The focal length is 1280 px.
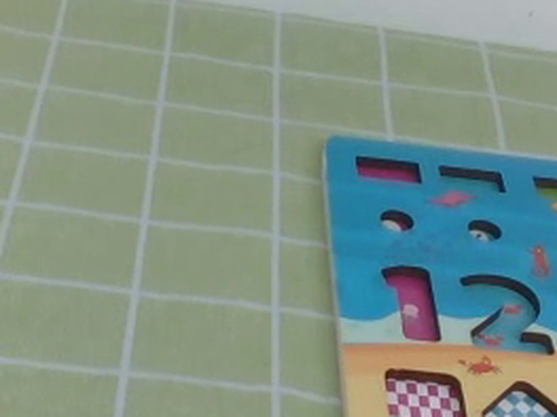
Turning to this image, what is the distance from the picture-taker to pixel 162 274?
1.432ft

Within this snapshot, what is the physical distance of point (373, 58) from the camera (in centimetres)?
58.8

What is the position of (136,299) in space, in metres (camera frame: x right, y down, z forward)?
(-0.047, 0.030, 0.424)

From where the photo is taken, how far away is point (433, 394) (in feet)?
1.333

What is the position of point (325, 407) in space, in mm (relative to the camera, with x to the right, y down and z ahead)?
(14, 62, 396)

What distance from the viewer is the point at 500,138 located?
548 mm

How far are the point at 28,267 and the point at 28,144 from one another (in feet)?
0.246

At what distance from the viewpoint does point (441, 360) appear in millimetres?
417

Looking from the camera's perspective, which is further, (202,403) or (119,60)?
(119,60)

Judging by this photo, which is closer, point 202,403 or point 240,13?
point 202,403

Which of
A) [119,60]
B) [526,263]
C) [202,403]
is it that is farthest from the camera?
[119,60]

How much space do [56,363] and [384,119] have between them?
21.0cm

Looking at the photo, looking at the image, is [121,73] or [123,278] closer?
[123,278]

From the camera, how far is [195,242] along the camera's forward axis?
0.454 m

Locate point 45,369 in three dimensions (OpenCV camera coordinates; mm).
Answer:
(-71, 49, 390)

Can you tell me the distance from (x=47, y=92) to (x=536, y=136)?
0.676 feet

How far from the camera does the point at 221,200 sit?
1.570ft

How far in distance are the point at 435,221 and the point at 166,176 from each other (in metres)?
0.102

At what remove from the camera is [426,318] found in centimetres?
43.7

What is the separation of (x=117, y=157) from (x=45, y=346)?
113 millimetres

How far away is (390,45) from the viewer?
601 millimetres

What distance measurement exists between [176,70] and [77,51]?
0.043 metres

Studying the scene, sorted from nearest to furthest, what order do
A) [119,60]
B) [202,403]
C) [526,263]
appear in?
[202,403] → [526,263] → [119,60]
